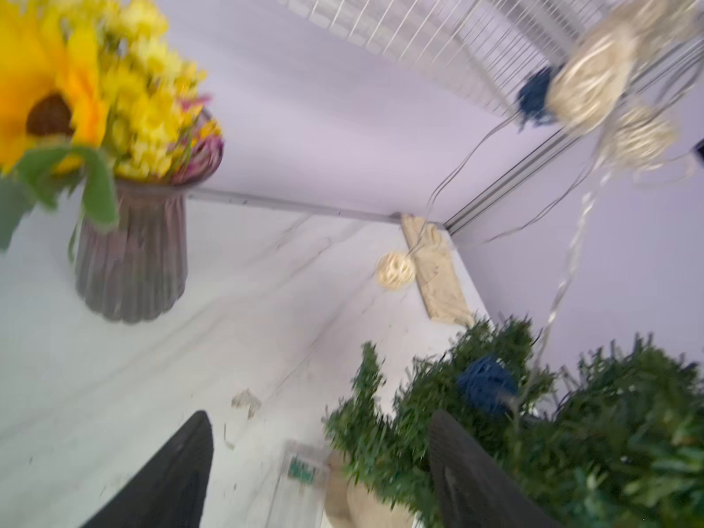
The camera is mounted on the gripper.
**Is the spot at pixel (117, 312) more than 15 cm from where the picture was taken? Write 1 for yes and 0 for no.**
1

**If you measured straight from the spot at pixel (304, 434) to the spot at pixel (414, 427) with a ruler, what would you get (cm)?**
Around 19.9 cm, point to point.

**Work out how far the spot at pixel (602, 67) is from the camera's viewpoint. I need it in cm.**
That's 11.7 cm.

